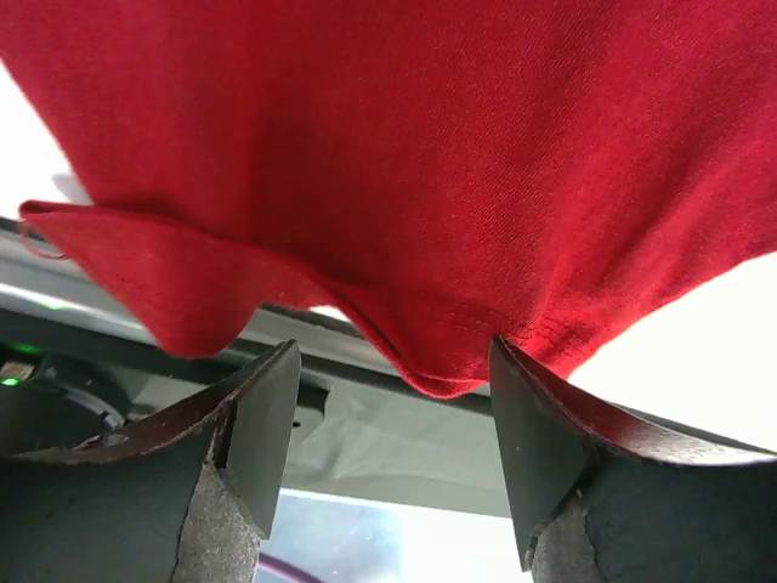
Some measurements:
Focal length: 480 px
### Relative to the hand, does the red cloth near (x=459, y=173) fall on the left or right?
Right

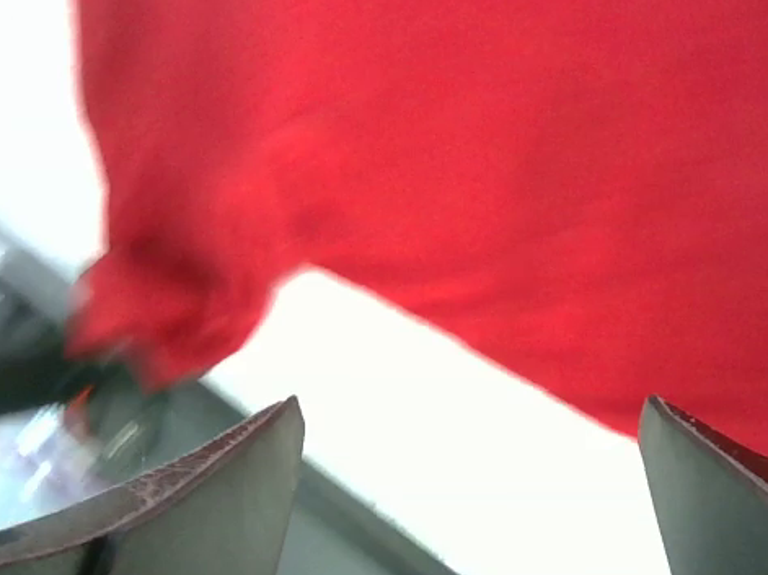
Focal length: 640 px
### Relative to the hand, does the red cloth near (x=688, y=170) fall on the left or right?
Right

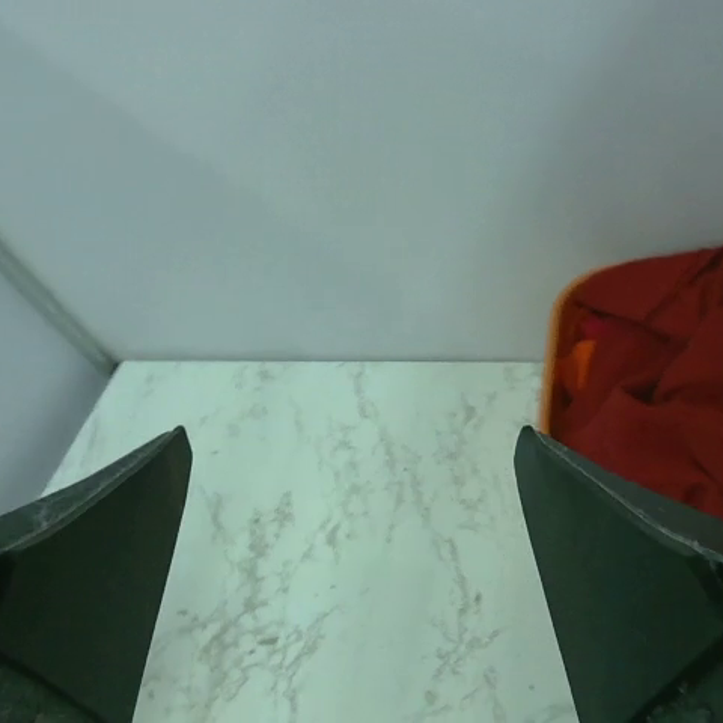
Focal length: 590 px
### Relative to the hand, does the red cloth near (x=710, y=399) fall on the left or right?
Right

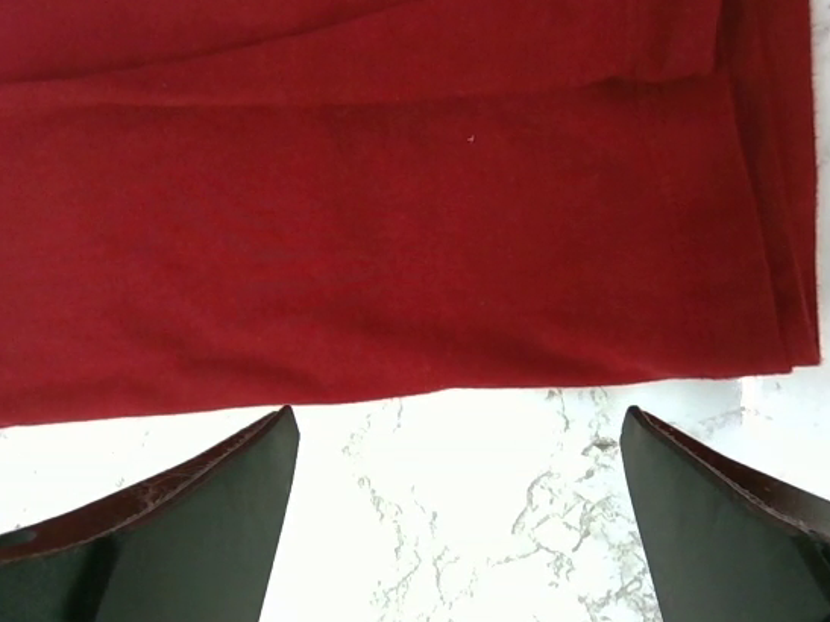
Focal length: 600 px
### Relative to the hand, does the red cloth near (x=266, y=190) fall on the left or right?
Left

